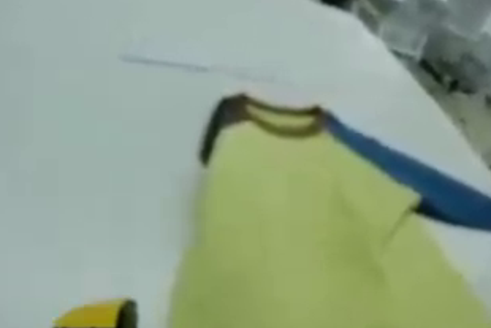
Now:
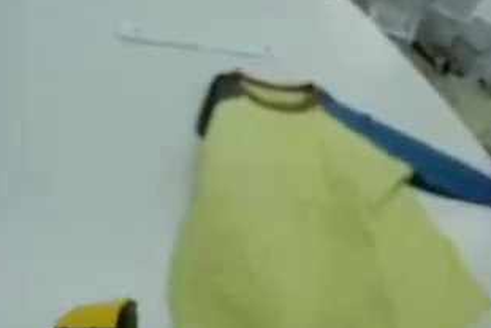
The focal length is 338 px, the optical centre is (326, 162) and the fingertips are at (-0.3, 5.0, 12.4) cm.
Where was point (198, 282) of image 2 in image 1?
[199, 315]
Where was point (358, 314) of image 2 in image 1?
out of view
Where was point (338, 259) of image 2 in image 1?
[344, 291]
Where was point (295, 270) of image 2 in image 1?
[299, 302]
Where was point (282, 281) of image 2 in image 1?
[286, 313]
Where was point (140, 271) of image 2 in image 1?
[139, 289]
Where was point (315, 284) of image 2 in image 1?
[320, 317]
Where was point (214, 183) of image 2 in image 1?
[218, 211]
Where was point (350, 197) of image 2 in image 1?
[357, 226]
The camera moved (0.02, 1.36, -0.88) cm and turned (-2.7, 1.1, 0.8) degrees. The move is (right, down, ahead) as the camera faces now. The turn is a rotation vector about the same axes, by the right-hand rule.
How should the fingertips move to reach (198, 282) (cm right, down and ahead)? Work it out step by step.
In image 1: (199, 315)
Lens distortion: too large to triangulate
Estimated depth ≈ 23.5 cm
Right of the camera ≈ -9.9 cm
Down from the camera ≈ 9.3 cm
From the fingertips = (right, down, depth) − fingertips = (-9.9, 9.3, 23.5) − (-0.3, 5.0, 12.4) = (-9.6, 4.3, 11.1) cm
Between the fingers? no
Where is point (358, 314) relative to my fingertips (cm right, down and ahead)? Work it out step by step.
In image 1: out of view, so can't triangulate
Estimated depth ≈ 27.3 cm
Right of the camera ≈ 2.8 cm
Down from the camera ≈ 13.3 cm
From the fingertips = (right, down, depth) − fingertips = (2.8, 13.3, 27.3) − (-0.3, 5.0, 12.4) = (3.1, 8.3, 14.9) cm
Between the fingers? no
